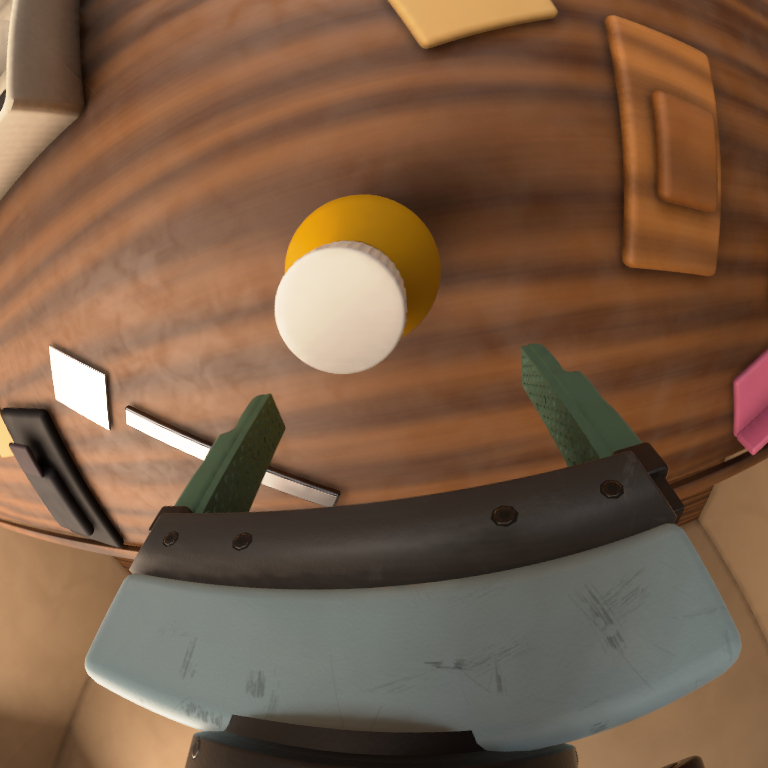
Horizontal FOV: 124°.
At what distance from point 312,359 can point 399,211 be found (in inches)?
2.63

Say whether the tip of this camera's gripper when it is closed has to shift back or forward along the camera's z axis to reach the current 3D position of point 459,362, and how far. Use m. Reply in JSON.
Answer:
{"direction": "forward", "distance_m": 0.090}

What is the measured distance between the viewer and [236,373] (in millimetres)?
254

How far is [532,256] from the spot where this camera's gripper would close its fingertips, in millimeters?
135

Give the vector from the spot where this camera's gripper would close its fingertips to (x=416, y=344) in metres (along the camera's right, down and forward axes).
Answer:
(0.017, -0.029, 0.085)

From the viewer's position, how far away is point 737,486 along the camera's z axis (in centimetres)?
112.1

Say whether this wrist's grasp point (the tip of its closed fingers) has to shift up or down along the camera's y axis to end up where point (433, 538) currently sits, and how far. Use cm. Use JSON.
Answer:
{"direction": "down", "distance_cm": 2.3}

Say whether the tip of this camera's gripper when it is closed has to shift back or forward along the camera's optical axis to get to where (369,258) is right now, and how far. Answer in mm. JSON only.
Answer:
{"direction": "back", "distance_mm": 73}

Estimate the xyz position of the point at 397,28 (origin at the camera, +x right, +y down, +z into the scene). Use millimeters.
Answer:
(8, -216, 138)

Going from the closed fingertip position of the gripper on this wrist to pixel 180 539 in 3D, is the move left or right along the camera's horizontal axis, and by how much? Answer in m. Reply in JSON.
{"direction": "left", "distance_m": 0.051}

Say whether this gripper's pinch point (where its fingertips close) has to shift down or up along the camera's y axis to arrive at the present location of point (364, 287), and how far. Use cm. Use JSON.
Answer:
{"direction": "up", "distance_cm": 2.5}

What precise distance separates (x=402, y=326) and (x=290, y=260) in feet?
0.209

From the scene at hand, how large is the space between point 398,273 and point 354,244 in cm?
1.4

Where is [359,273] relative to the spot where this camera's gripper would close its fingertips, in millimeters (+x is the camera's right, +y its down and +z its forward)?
(-11, -29, -72)

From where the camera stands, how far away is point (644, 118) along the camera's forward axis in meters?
0.138

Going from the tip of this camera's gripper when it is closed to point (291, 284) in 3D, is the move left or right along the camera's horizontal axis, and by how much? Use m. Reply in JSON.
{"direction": "left", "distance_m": 0.028}

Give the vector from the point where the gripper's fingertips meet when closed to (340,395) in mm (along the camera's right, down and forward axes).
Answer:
(-37, 6, 107)

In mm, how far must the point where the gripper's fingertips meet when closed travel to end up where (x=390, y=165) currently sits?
136

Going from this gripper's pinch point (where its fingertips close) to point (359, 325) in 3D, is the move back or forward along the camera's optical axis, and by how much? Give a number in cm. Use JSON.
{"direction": "back", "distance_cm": 6.6}

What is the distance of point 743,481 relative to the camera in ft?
3.529
